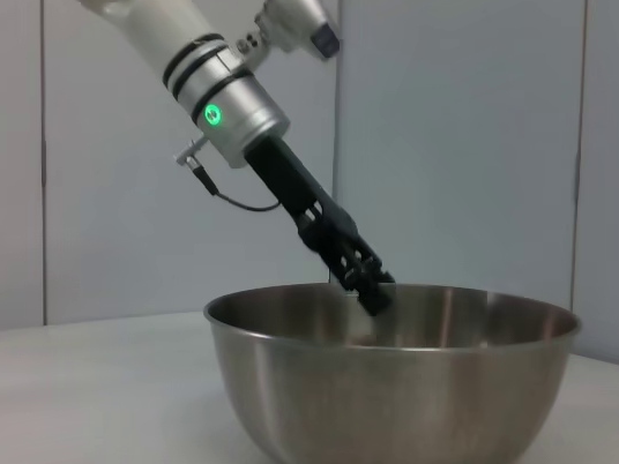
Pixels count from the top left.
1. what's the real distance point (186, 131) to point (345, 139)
approx 0.246 meters
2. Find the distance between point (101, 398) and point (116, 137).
Straight line: 0.376 meters.
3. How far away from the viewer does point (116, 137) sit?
Looks like 0.849 meters.
